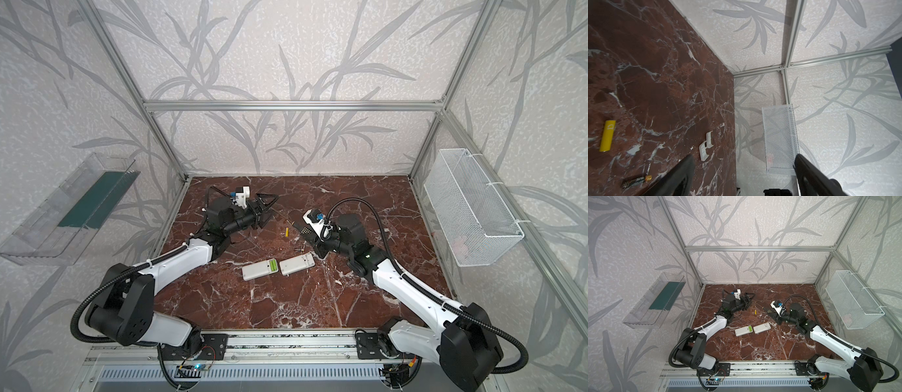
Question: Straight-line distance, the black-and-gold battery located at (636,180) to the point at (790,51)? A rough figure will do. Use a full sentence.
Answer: Between the black-and-gold battery located at (636,180) and the point at (790,51), the distance is 70 centimetres.

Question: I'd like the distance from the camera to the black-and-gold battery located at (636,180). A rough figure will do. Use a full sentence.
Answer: In this image, the depth of the black-and-gold battery located at (636,180) is roughly 20 centimetres.

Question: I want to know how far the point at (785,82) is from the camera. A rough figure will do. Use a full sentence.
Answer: The z-distance from the camera to the point at (785,82) is 74 centimetres.

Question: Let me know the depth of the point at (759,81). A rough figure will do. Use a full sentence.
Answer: Looking through the camera, the point at (759,81) is about 82 centimetres away.

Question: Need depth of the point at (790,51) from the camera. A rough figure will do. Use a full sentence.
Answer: Seen from the camera, the point at (790,51) lies at a depth of 59 centimetres.

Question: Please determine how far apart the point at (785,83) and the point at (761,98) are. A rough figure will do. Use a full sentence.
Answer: The estimated distance from the point at (761,98) to the point at (785,83) is 18 centimetres.

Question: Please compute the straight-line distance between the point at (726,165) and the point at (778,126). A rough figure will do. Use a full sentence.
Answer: The point at (778,126) lies at a distance from the point at (726,165) of about 36 centimetres.

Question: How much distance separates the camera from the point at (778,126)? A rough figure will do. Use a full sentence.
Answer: The distance between the lens and the point at (778,126) is 68 centimetres.

